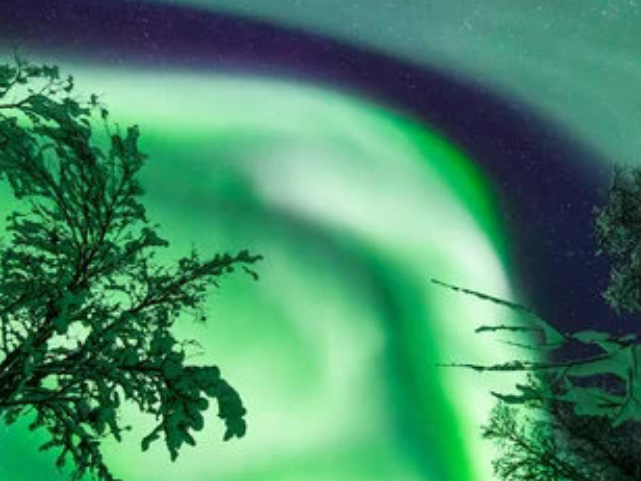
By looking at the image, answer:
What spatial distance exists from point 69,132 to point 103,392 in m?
2.03

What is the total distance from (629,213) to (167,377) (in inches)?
320

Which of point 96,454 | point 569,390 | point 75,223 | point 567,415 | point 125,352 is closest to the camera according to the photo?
point 569,390

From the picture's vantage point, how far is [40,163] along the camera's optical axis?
14.4ft

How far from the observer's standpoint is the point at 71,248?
493cm

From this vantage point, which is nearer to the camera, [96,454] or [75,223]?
[96,454]

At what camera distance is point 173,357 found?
3.29 meters

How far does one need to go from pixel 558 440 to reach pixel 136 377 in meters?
8.65

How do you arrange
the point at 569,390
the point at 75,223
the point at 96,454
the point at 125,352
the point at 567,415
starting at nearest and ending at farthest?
1. the point at 569,390
2. the point at 125,352
3. the point at 96,454
4. the point at 75,223
5. the point at 567,415

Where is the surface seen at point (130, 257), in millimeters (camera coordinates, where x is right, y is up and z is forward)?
(-1846, -197, 5254)

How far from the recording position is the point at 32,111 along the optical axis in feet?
12.9

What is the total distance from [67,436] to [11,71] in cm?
262

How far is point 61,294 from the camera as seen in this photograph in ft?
14.2

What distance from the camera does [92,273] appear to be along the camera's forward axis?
5.14 m

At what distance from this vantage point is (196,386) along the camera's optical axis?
3237mm

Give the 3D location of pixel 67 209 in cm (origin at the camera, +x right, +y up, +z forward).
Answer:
(-222, 24, 481)

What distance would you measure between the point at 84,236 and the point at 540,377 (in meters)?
4.37

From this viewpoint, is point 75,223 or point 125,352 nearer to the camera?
point 125,352

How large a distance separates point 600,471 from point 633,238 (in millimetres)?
4213

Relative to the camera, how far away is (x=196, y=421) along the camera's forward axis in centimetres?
321

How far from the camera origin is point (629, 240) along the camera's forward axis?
8.73 metres

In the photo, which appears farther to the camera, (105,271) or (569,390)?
(105,271)

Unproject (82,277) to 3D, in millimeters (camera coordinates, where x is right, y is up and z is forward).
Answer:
(-2265, -391, 5140)
